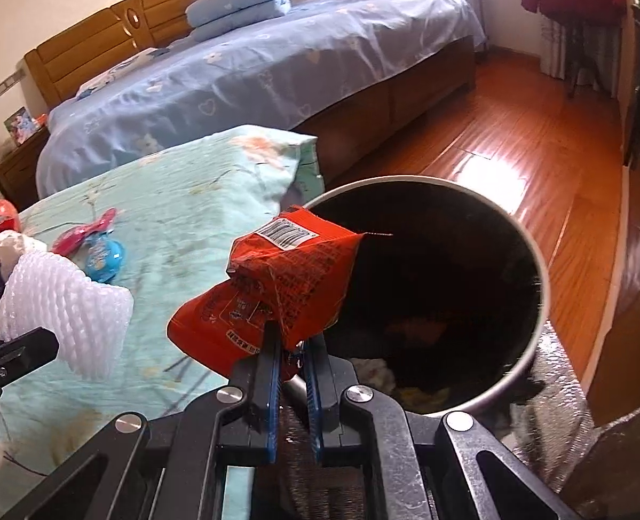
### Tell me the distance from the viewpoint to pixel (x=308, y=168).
477 millimetres

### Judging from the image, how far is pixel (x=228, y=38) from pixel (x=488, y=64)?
1637 millimetres

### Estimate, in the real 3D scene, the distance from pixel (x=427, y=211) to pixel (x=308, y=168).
250 millimetres

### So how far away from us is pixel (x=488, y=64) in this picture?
1673 millimetres

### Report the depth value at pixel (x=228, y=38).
1124 millimetres

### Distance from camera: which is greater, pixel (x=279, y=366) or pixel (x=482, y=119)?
pixel (x=482, y=119)

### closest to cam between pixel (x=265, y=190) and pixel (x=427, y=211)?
pixel (x=427, y=211)

